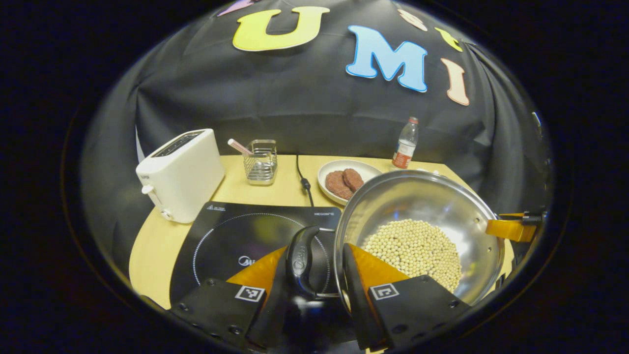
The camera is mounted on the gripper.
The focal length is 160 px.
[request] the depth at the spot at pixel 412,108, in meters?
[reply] 0.499 meters.
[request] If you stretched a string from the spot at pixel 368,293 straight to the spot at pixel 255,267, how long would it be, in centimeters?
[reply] 8.2 centimeters.
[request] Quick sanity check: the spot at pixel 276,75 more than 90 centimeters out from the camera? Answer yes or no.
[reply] No.
